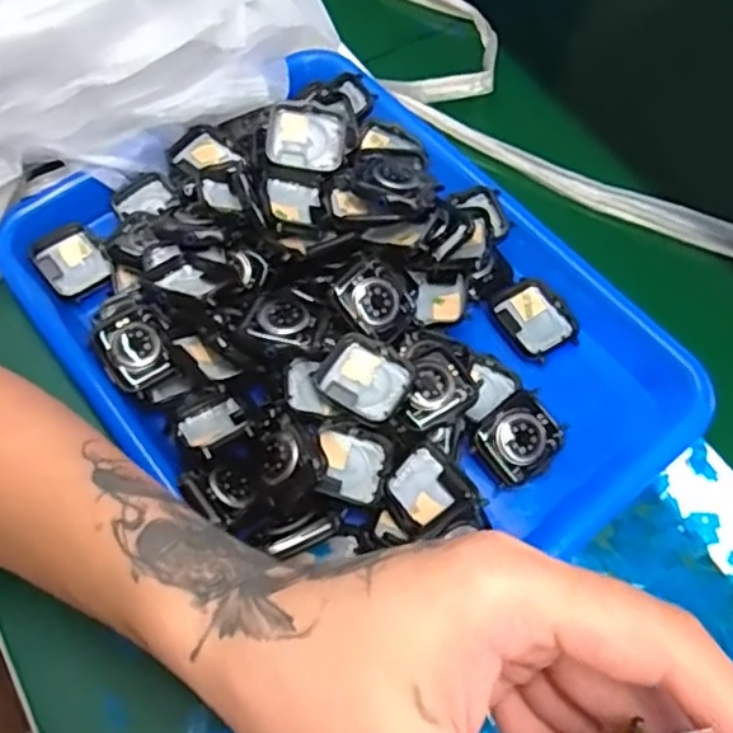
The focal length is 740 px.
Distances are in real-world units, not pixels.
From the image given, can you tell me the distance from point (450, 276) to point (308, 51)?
0.600 ft

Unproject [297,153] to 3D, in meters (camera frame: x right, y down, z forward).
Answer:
(-0.038, -0.119, 0.408)

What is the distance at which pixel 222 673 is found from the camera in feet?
0.647

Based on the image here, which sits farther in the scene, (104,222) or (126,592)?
(104,222)

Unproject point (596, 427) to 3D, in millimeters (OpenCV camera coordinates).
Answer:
(118, 31, 387)

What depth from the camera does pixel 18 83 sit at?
379 mm

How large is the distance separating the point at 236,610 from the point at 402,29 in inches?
18.77

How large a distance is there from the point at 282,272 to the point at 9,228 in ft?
0.508

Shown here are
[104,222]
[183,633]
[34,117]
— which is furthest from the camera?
[104,222]

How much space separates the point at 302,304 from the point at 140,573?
18.3 centimetres

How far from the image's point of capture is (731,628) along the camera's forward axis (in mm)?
356

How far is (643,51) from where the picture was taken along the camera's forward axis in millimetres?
1389

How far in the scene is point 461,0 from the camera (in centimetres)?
52.4

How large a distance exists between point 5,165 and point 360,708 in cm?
35.8

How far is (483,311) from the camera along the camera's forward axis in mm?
415

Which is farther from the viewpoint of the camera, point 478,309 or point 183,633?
point 478,309

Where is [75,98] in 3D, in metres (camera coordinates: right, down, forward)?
(-0.160, -0.148, 0.400)

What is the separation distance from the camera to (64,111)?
1.323 feet

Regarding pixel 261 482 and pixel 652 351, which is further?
pixel 652 351

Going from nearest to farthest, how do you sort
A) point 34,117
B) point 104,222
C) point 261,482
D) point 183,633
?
point 183,633, point 261,482, point 34,117, point 104,222

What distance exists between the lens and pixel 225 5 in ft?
1.302

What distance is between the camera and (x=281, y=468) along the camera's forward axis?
0.348 metres
